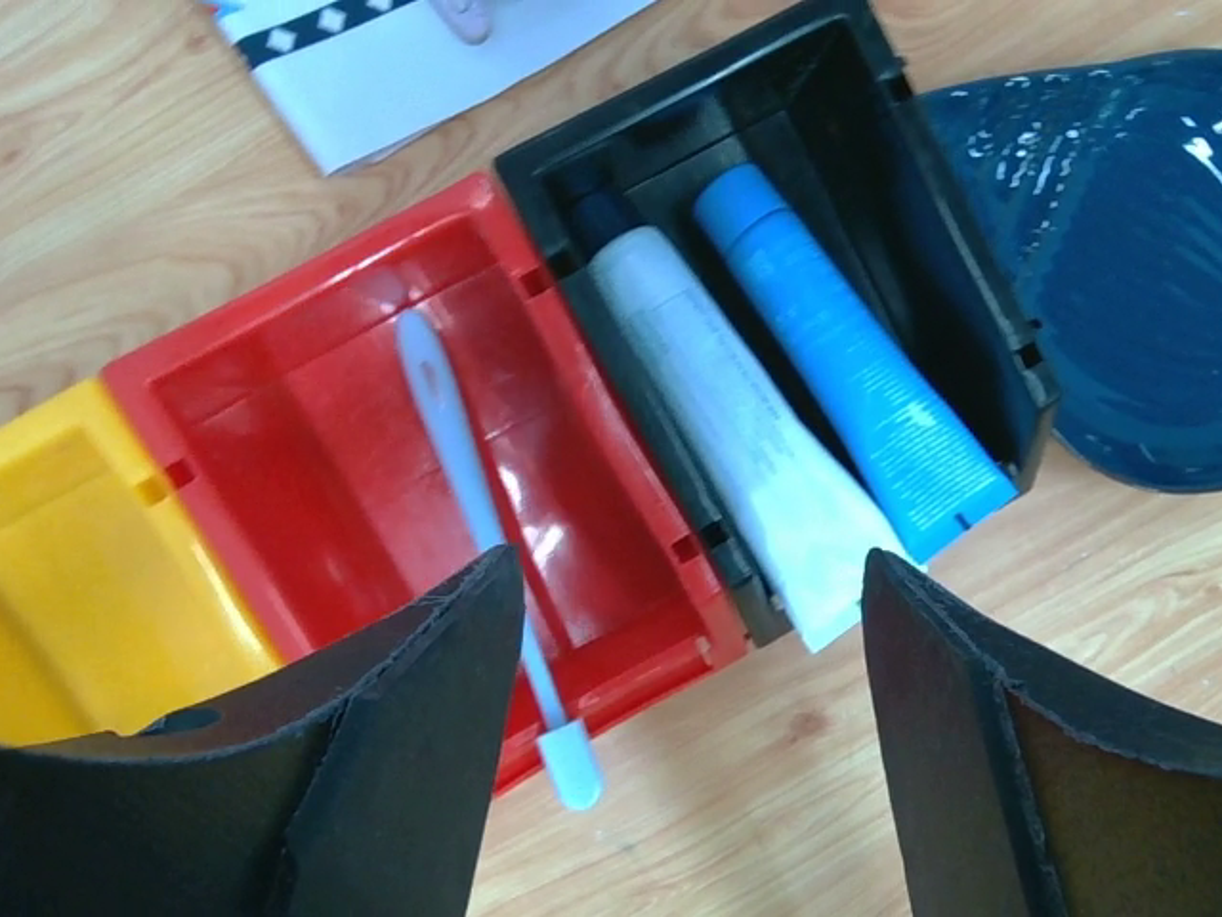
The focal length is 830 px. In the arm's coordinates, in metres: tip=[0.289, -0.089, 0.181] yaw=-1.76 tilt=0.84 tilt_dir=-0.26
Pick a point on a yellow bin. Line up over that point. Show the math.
Yellow bin: at (62, 621)
Where the gripper would land: (663, 508)
Error right in the picture ≈ -0.215 m
Error up in the picture ≈ -0.050 m
Picture right, in the arm's axes = (cos(yaw), sin(yaw)) = (cos(-1.76), sin(-1.76)) = (-0.188, -0.982)
Picture up, in the arm's axes = (-sin(yaw), cos(yaw)) = (0.982, -0.188)
Move = error right × picture right + error up × picture up = -0.215 × (-0.188, -0.982) + (-0.050) × (0.982, -0.188) = (-0.009, 0.221) m
Target = tip + move = (0.289, -0.089) + (-0.009, 0.221) = (0.280, 0.132) m
Distance to move = √((-0.009)² + 0.221²) = 0.221 m
Lined up before the move (within 0.02 m)? 0.221 ≥ 0.02, so no
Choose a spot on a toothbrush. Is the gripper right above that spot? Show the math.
Toothbrush: at (562, 744)
Where the gripper would land: (663, 508)
Error right in the picture ≈ -0.030 m
Error up in the picture ≈ -0.077 m
Picture right, in the arm's axes = (cos(yaw), sin(yaw)) = (cos(-1.76), sin(-1.76)) = (-0.188, -0.982)
Picture up, in the arm's axes = (-sin(yaw), cos(yaw)) = (0.982, -0.188)
Move = error right × picture right + error up × picture up = -0.030 × (-0.188, -0.982) + (-0.077) × (0.982, -0.188) = (-0.070, 0.044) m
Target = tip + move = (0.289, -0.089) + (-0.070, 0.044) = (0.219, -0.045) m
Distance to move = √((-0.070)² + 0.044²) = 0.083 m
Lined up (within 0.02 m)? 0.083 ≥ 0.02, so no
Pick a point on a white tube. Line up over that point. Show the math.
White tube: at (804, 514)
Where the gripper would land: (663, 508)
Error right in the picture ≈ 0.049 m
Error up in the picture ≈ -0.005 m
Picture right, in the arm's axes = (cos(yaw), sin(yaw)) = (cos(-1.76), sin(-1.76)) = (-0.188, -0.982)
Picture up, in the arm's axes = (-sin(yaw), cos(yaw)) = (0.982, -0.188)
Move = error right × picture right + error up × picture up = 0.049 × (-0.188, -0.982) + (-0.005) × (0.982, -0.188) = (-0.014, -0.047) m
Target = tip + move = (0.289, -0.089) + (-0.014, -0.047) = (0.275, -0.136) m
Distance to move = √((-0.014)² + (-0.047)²) = 0.049 m
Lined up before the move (within 0.02 m)? 0.049 ≥ 0.02, so no
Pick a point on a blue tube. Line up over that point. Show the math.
Blue tube: at (938, 486)
Where the gripper would land: (663, 508)
Error right in the picture ≈ 0.096 m
Error up in the picture ≈ 0.004 m
Picture right, in the arm's axes = (cos(yaw), sin(yaw)) = (cos(-1.76), sin(-1.76)) = (-0.188, -0.982)
Picture up, in the arm's axes = (-sin(yaw), cos(yaw)) = (0.982, -0.188)
Move = error right × picture right + error up × picture up = 0.096 × (-0.188, -0.982) + 0.004 × (0.982, -0.188) = (-0.014, -0.095) m
Target = tip + move = (0.289, -0.089) + (-0.014, -0.095) = (0.275, -0.184) m
Distance to move = √((-0.014)² + (-0.095)²) = 0.096 m
Lined up before the move (within 0.02 m)? 0.096 ≥ 0.02, so no
